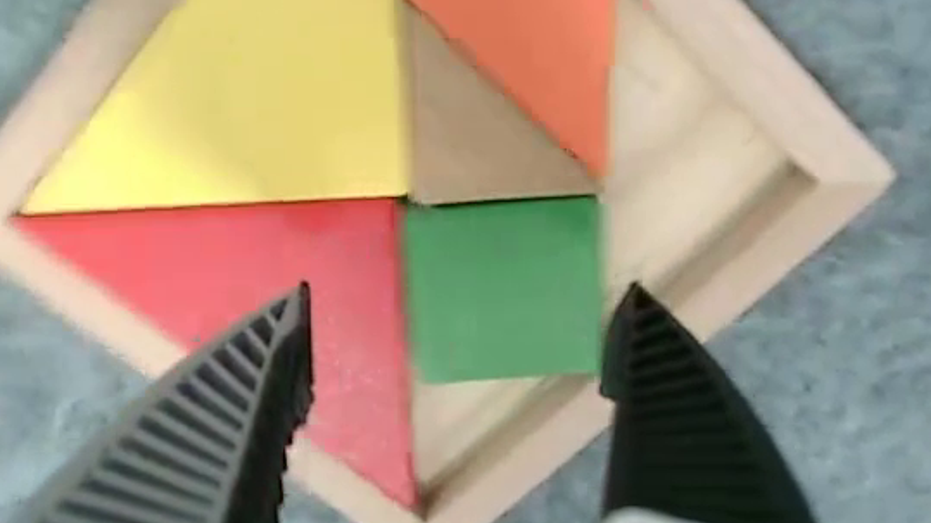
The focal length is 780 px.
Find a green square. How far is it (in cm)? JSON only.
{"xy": [501, 290], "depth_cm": 14.8}
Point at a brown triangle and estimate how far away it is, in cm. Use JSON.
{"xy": [472, 126], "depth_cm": 13.7}
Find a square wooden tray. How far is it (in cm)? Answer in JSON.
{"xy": [826, 175], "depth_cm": 13.4}
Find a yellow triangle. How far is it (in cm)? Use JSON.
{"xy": [275, 68], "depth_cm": 13.6}
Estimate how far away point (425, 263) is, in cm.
14.7
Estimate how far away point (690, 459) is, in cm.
8.9
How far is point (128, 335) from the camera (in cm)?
15.8
